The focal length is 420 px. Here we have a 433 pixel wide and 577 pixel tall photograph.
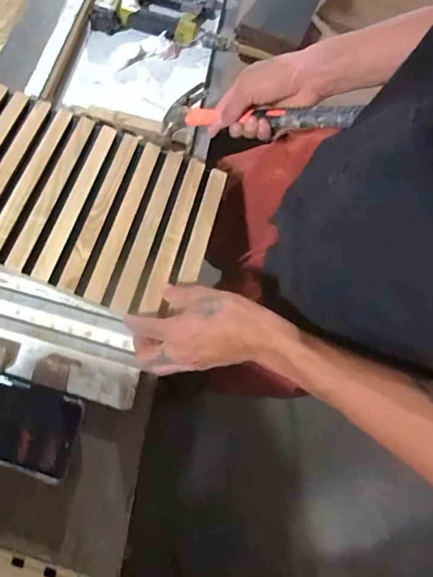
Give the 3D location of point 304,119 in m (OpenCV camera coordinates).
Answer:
(0.087, -0.189, 0.470)

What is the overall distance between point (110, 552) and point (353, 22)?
2.052m

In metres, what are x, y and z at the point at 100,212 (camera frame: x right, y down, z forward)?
(-0.145, -0.098, 0.490)

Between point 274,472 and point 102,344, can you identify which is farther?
point 274,472

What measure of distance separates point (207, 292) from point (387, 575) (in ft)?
4.045

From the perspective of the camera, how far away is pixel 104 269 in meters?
0.478

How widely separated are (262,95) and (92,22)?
353 mm

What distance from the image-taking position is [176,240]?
1.689ft

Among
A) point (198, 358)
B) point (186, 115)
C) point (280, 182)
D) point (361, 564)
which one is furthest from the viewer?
point (361, 564)

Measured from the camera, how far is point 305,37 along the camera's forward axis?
66.96 inches

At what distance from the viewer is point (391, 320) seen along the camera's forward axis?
13.28 inches

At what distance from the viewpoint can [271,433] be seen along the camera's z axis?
1.543 metres

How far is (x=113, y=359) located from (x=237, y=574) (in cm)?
106.9

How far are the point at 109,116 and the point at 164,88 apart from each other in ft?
0.352

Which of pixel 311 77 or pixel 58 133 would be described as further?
pixel 58 133

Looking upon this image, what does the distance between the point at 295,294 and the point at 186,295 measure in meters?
0.102

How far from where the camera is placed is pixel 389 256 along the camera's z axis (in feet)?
1.031

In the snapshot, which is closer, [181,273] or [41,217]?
[41,217]

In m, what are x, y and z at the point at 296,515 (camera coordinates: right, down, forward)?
(0.190, 0.626, 1.432)

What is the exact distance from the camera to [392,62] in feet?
1.412

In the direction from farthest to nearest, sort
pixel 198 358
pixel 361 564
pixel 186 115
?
pixel 361 564
pixel 186 115
pixel 198 358

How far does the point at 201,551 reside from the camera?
4.360 feet

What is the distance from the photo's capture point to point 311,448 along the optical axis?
1539mm
